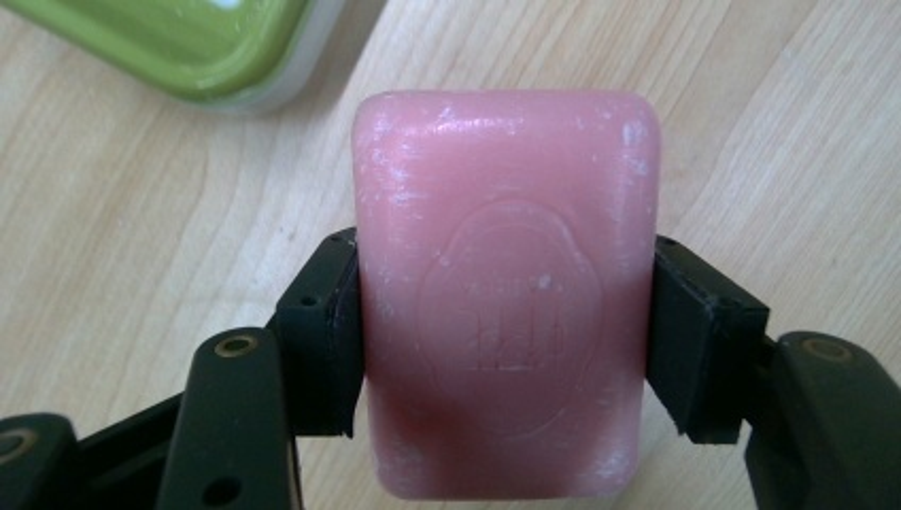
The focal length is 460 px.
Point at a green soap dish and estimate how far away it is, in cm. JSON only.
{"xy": [226, 52], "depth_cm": 11.1}
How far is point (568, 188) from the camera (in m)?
0.073
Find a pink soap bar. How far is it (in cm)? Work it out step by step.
Pixel: (504, 177)
Opposite edges: (364, 295), (649, 295)
Size in pixels = 649 − 364 = 285 px
True size ≈ 4.9 cm
Distance from the camera = focal length × true size / size in pixels = 460 × 4.9 / 285 = 7.9 cm
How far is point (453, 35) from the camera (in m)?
0.140
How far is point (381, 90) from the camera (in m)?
0.142
